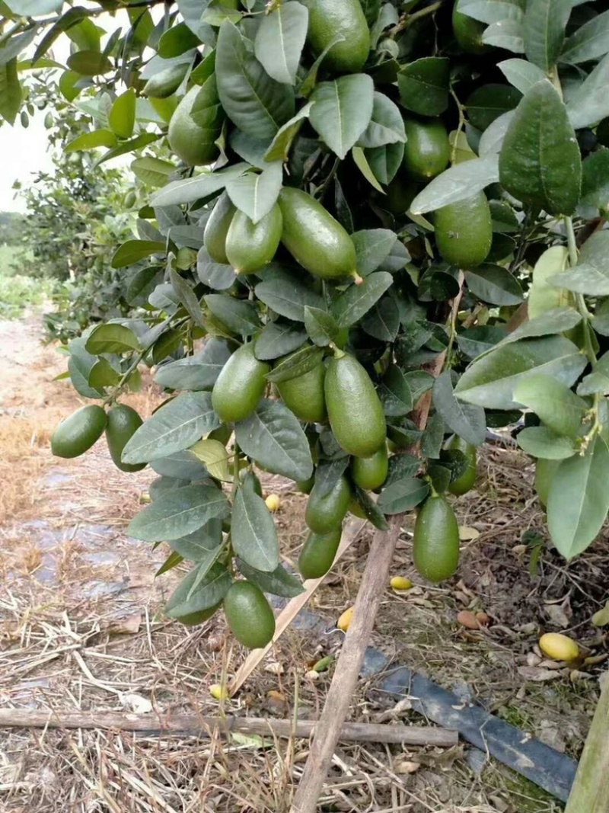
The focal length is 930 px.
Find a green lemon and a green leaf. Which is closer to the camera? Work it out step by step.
Green lemon: at (354, 408), depth ≈ 57.4 cm
Green leaf: at (542, 154), depth ≈ 47.9 cm
Compare the depths: 47.9 < 57.4
Answer: green leaf
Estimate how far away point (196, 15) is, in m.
0.568
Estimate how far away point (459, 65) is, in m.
0.618
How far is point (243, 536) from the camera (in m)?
0.637
